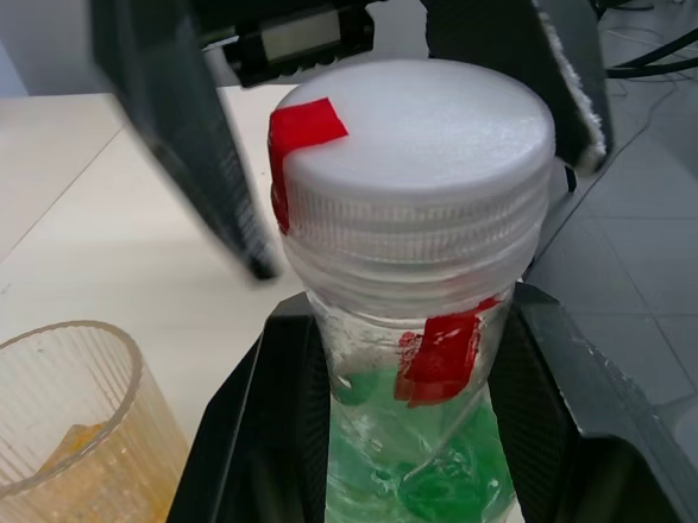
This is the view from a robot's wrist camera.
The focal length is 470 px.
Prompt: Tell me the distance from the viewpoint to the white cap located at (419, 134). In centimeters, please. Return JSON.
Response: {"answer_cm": 5.8}

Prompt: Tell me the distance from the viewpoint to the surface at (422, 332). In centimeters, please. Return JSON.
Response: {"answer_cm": 6.4}

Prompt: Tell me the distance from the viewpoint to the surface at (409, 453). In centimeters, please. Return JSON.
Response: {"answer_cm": 8.5}

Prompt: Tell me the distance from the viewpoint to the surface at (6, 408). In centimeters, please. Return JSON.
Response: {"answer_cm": 17.6}

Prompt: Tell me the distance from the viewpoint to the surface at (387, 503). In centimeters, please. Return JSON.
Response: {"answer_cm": 9.2}

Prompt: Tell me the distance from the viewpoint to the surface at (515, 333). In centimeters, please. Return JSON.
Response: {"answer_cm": 6.7}

